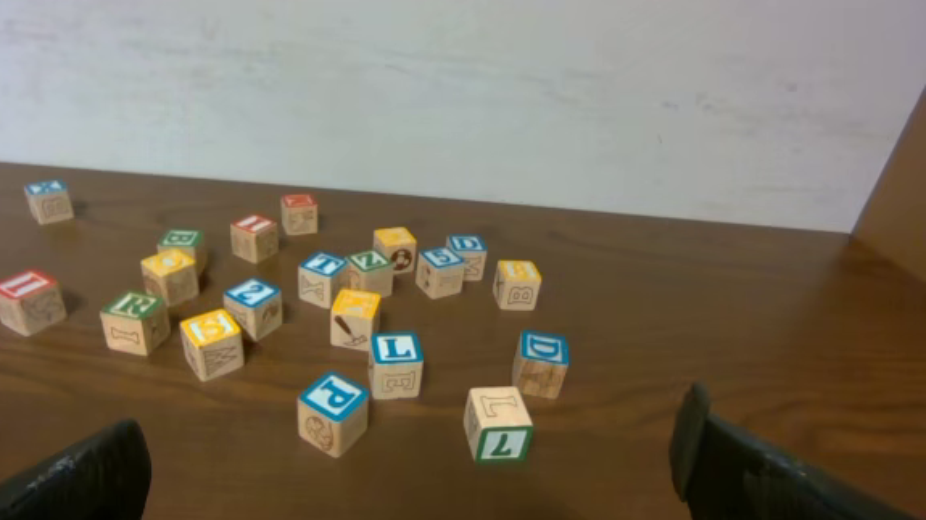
**Question:** Is my end effector aligned on the block at (334, 400) inside 50 mm? Return a boolean.
**Answer:** False

**Question:** If the gripper moves 300 mm in the direction it points, is it still short of the block at (334, 400), or not? Return a boolean.
**Answer:** False

**Question:** How far is the fingertip position from the yellow-faced cube at (211, 334)? (Unit: mm)
**Answer:** 265 mm

**Question:** Is the blue-edged cube at (252, 297) left or right of the gripper, and by how much? (Unit: mm)
**Answer:** 109 mm to the left

**Question:** Is the blue-edged cube at (252, 297) still farther away than 500 mm along the line the tool tip is pointing? Return a boolean.
**Answer:** False

